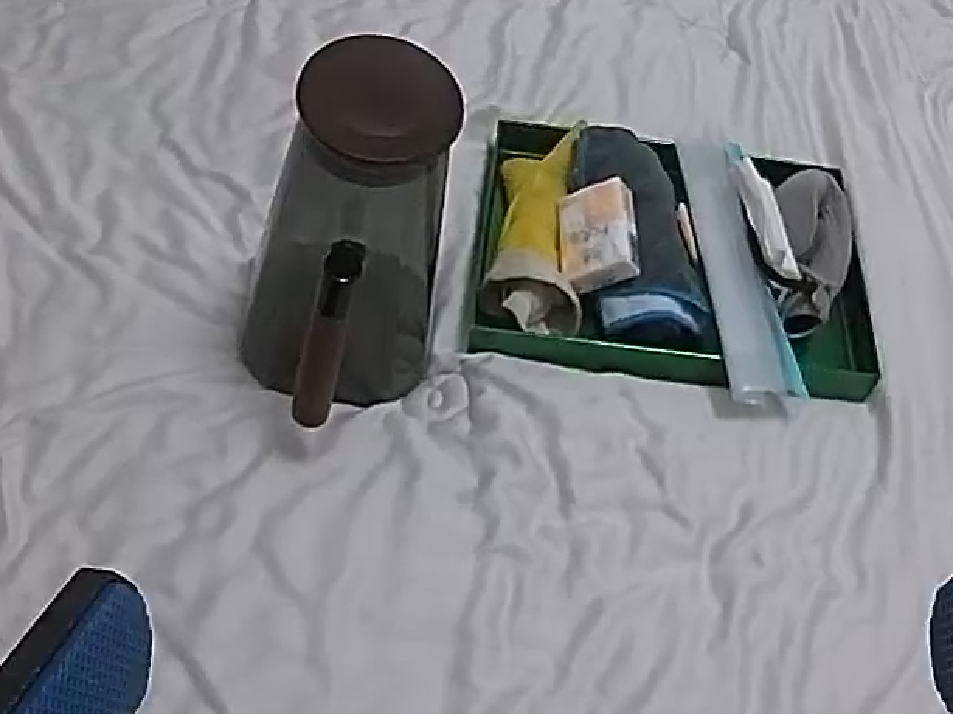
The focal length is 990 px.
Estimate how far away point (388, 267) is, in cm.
53.0
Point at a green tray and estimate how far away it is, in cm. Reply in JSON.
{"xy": [838, 356], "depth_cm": 67.9}
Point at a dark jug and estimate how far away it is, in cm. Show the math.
Pixel: (348, 266)
Edge pixels: (323, 422), (380, 35)
Span in pixels = √((380 − 323)² + (422 − 35)²) = 391 px
True span ≈ 21.1 cm
Depth = focal length × true span / span in pixels = 990 × 21.1 / 391 = 53.4 cm
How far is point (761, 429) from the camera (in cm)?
63.5
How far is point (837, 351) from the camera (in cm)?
68.2
